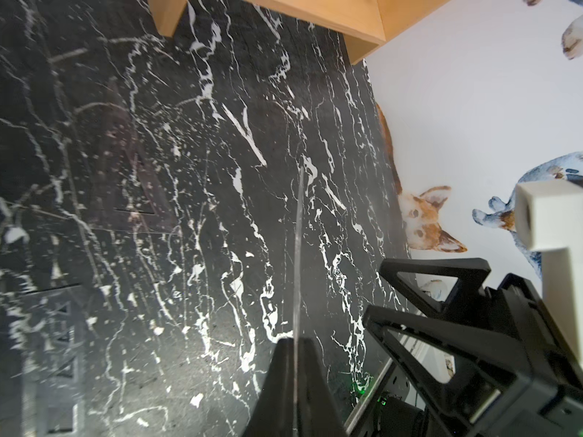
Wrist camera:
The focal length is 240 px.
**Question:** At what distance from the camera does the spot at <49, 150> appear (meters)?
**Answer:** 0.181 m

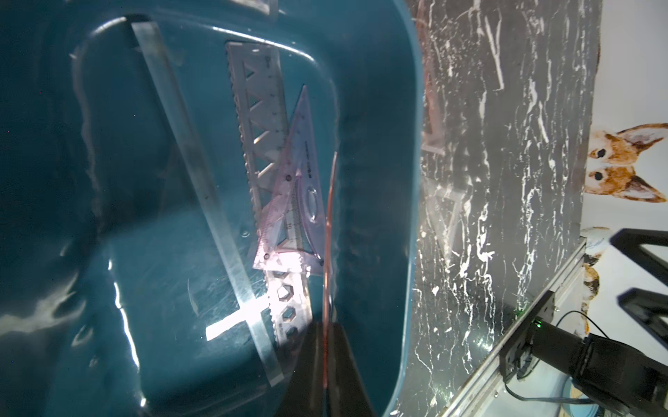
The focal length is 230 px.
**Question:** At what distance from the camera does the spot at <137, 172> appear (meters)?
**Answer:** 0.118 m

